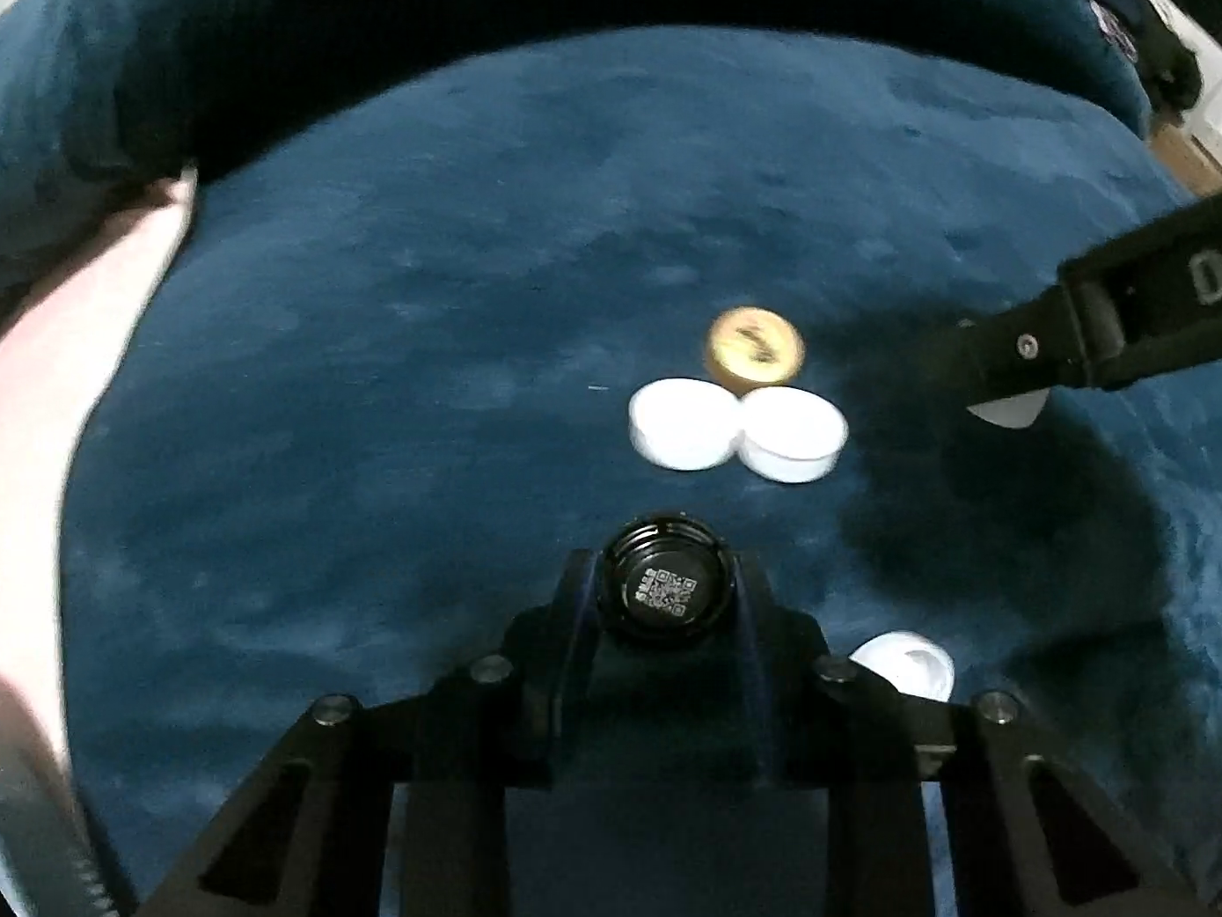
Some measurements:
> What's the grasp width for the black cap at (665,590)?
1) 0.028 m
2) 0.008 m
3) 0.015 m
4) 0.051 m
1) 0.028 m
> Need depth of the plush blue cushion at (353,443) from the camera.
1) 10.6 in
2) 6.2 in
2) 6.2 in
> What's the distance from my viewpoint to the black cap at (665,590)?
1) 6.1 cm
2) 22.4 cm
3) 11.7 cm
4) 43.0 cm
3) 11.7 cm
